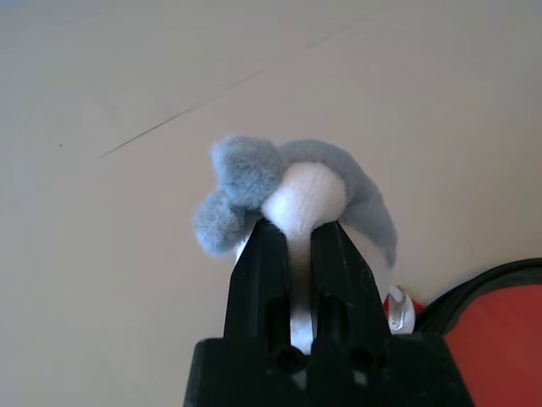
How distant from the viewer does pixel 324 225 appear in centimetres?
10.2

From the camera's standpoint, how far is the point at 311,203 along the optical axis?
0.098 m

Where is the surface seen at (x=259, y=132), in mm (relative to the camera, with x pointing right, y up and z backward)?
(-10, 63, -292)

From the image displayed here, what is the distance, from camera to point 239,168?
0.309 feet

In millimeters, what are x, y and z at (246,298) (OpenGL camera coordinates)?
(-6, -22, -78)

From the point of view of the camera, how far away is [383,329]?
6.8 cm

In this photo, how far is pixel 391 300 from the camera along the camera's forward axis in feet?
0.608

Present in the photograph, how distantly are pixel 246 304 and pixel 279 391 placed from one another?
0.081 ft

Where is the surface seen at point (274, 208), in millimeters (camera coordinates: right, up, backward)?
(1, -1, -98)

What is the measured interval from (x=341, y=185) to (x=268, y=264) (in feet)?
0.121

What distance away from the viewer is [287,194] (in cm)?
9.8

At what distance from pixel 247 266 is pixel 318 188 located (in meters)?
0.031

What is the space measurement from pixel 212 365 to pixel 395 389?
1.22 inches

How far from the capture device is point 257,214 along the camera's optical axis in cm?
10.4

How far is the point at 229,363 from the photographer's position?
2.38 inches

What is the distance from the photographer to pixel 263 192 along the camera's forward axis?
98 millimetres
